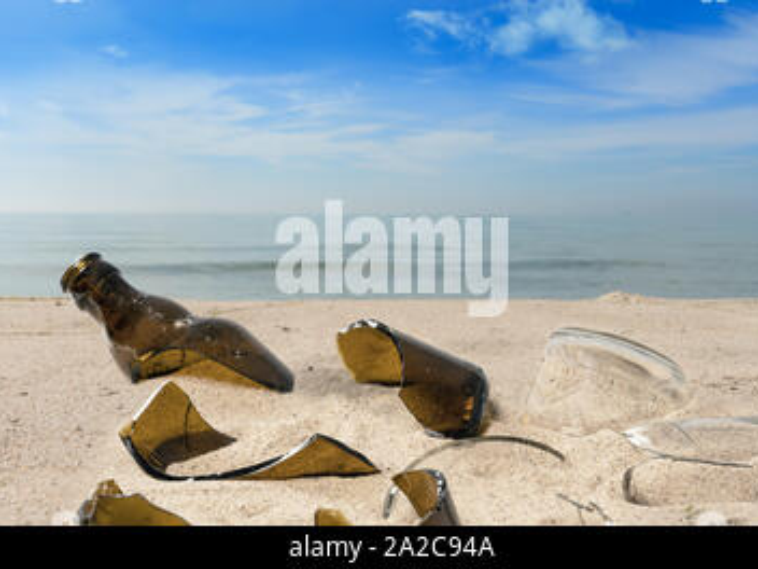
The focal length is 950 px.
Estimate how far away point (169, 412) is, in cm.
48.6
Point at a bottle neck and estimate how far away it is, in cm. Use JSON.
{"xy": [110, 298], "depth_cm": 54.9}
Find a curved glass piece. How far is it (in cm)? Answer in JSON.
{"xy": [199, 438], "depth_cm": 49.9}
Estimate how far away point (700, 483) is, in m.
0.44
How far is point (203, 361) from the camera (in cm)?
56.8
